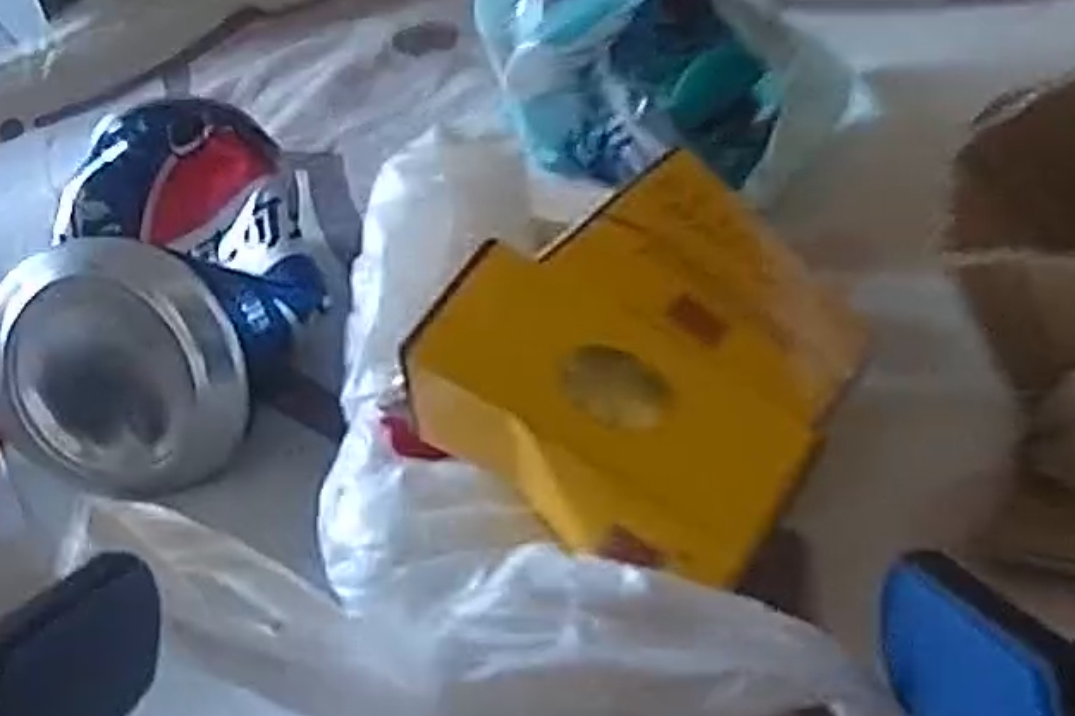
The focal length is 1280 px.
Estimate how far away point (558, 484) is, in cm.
16.2
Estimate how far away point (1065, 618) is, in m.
0.181
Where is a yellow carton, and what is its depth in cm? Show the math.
Pixel: (651, 374)
Opposite edges: (489, 245), (799, 477)
Size in pixels = √((799 − 489)² + (477 − 245)²) = 387 px
Real size ≈ 5.5 cm
Depth = focal length × real size / size in pixels = 1280 × 5.5 / 387 = 18.2 cm
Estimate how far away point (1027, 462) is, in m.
0.204
